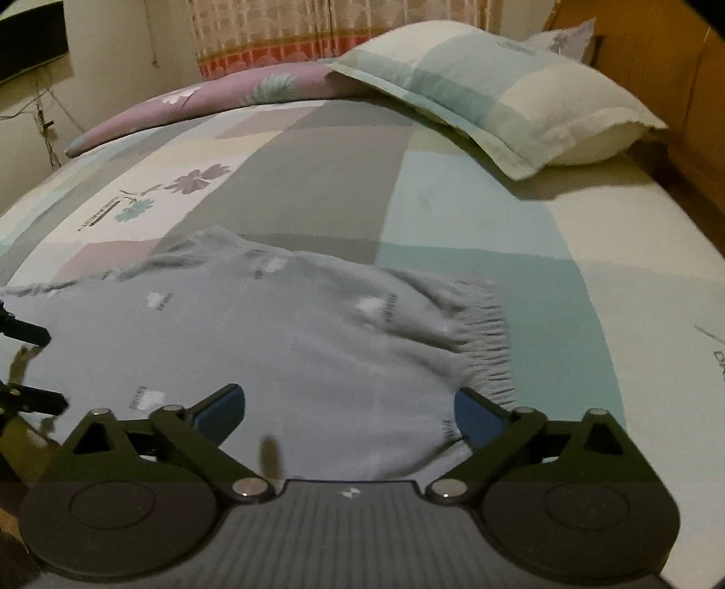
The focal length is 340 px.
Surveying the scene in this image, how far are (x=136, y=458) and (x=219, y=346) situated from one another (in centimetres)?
15.7

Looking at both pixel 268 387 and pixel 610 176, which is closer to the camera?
pixel 268 387

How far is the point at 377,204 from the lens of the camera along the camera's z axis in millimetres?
328

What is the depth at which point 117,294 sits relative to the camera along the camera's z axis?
257mm

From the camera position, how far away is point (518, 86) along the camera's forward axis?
1.086ft

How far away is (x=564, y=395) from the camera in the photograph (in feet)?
0.532

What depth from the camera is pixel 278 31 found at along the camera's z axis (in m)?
1.766

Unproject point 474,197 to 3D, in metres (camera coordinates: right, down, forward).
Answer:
(0.130, -0.122, 0.331)

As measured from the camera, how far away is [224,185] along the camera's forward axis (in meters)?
0.411

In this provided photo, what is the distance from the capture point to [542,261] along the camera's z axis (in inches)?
9.76

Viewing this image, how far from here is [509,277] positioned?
0.776 feet

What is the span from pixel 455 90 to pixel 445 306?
1.371 feet

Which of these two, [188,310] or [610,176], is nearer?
[188,310]

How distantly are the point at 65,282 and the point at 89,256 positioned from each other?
0.226 feet

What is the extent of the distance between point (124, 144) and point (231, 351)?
1.056 meters

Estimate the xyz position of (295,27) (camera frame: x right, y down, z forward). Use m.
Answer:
(-0.407, -2.019, 1.734)

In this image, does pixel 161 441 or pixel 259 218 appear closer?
pixel 161 441

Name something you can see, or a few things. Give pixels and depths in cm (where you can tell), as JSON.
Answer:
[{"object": "curtain", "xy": [271, 31], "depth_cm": 176.2}, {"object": "rolled purple quilt", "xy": [204, 100], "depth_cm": 82.9}, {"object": "ribbed gathered hem", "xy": [490, 344], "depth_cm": 16.6}, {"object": "wooden headboard", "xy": [656, 68]}, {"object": "patchwork pillow", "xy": [497, 91], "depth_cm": 35.1}]
